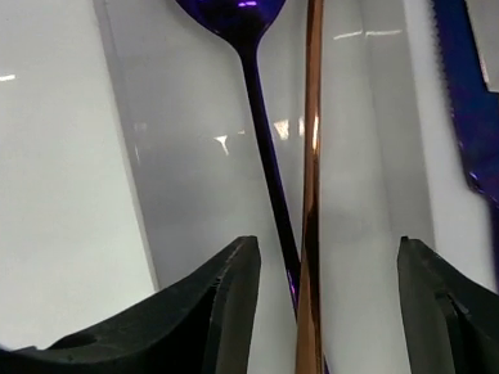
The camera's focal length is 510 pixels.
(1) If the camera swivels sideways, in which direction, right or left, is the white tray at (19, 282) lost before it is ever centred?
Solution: Right
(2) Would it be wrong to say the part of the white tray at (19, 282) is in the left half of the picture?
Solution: No
